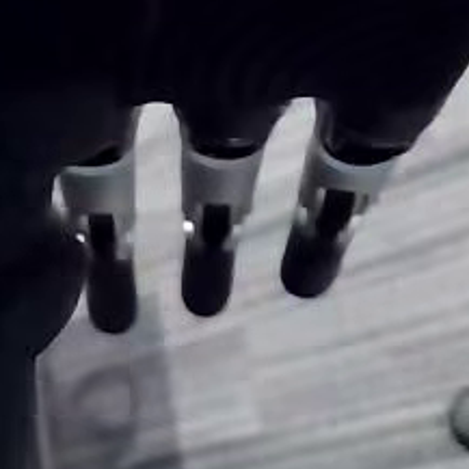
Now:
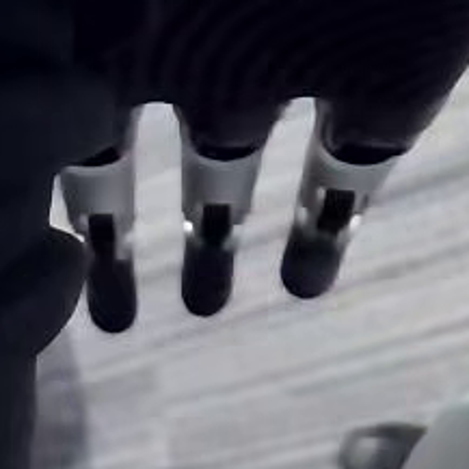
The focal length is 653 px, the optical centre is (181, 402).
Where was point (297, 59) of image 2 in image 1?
on the gripper
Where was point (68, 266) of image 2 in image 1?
on the gripper
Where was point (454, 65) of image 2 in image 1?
on the gripper
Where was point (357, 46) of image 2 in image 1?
on the gripper
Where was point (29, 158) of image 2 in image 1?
on the gripper
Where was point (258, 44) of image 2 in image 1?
on the gripper
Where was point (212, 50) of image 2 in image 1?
on the gripper
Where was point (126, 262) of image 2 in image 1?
on the gripper
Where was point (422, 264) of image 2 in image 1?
out of view
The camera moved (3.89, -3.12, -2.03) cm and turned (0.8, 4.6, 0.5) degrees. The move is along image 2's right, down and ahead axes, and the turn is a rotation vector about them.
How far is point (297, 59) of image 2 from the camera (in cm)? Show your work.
Same point in image 1: it moves with the camera, so can't triangulate
Estimated depth ≈ 8.0 cm
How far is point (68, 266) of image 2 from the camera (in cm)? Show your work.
Same point in image 1: it moves with the camera, so can't triangulate
Estimated depth ≈ 6.9 cm
